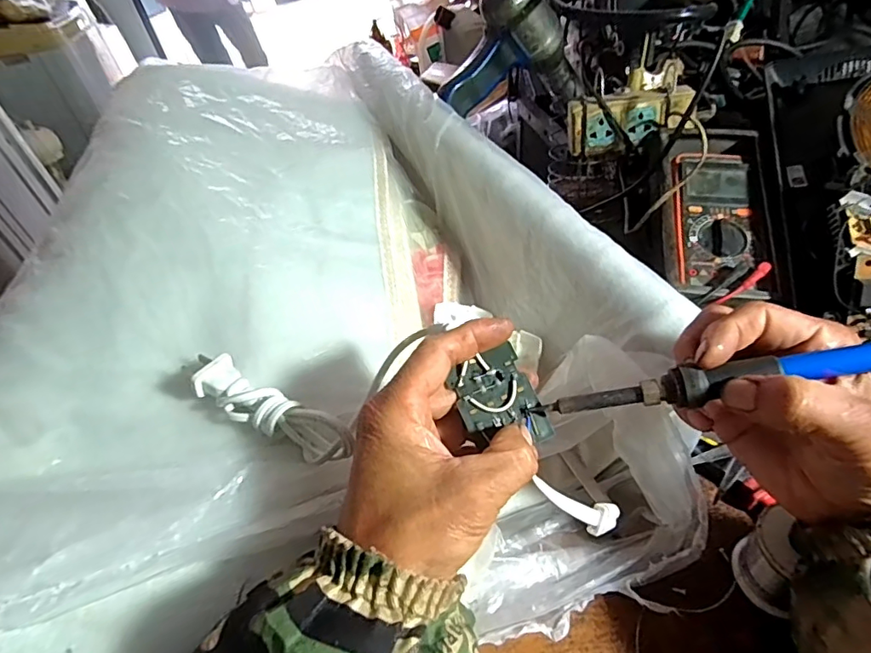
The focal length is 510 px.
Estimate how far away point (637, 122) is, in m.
0.541
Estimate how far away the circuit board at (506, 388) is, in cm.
27.6
